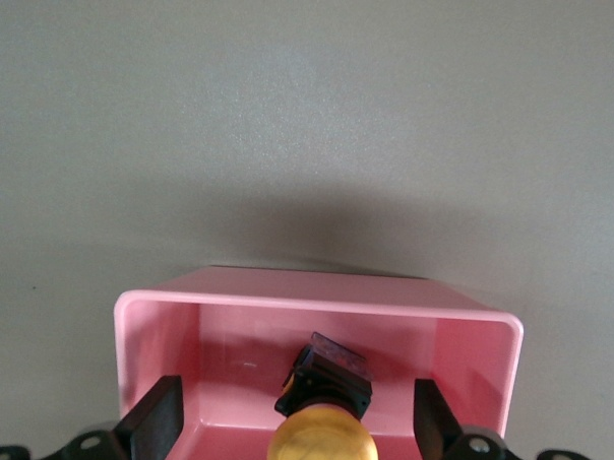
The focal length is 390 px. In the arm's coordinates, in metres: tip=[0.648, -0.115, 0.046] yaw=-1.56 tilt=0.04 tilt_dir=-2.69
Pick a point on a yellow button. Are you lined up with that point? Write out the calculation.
Yellow button: at (322, 458)
Going straight down, the gripper lands at: (301, 388)
Error right in the picture ≈ 0.008 m
Error up in the picture ≈ -0.009 m
Picture right, in the arm's axes = (cos(yaw), sin(yaw)) = (cos(-1.56), sin(-1.56)) = (0.011, -1.000)
Picture up, in the arm's axes = (-sin(yaw), cos(yaw)) = (1.000, 0.011)
Move = error right · picture right + error up · picture up = 0.008 · (0.011, -1.000) + (-0.009) · (1.000, 0.011) = (-0.009, -0.008) m
Goal = tip + move = (0.648, -0.115) + (-0.009, -0.008) = (0.639, -0.123) m
Distance to move = √((-0.009)² + (-0.008)²) = 0.012 m
Lined up (within 0.02 m)? 0.012 < 0.02, so yes
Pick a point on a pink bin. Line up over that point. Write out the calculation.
Pink bin: at (152, 314)
Going straight down, the gripper lands at: (301, 388)
Error right in the picture ≈ -0.058 m
Error up in the picture ≈ 0.035 m
Picture right, in the arm's axes = (cos(yaw), sin(yaw)) = (cos(-1.56), sin(-1.56)) = (0.011, -1.000)
Picture up, in the arm's axes = (-sin(yaw), cos(yaw)) = (1.000, 0.011)
Move = error right · picture right + error up · picture up = -0.058 · (0.011, -1.000) + 0.035 · (1.000, 0.011) = (0.034, 0.058) m
Goal = tip + move = (0.648, -0.115) + (0.034, 0.058) = (0.682, -0.057) m
Distance to move = √(0.034² + 0.058²) = 0.067 m
Lined up before moving (within 0.02 m)? 0.067 ≥ 0.02, so no
